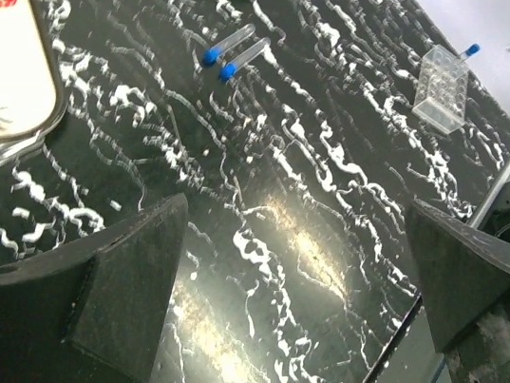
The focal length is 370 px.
A gripper heading camera-right to come level with the blue-capped test tube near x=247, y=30 halts here. Which error is this, stopped short or overshot?
A: stopped short B: overshot

B

Is the gripper's horizontal pixel coordinate smaller or larger than the blue-capped test tube's, when x is measured from the right edge of the camera image?
A: smaller B: larger

A

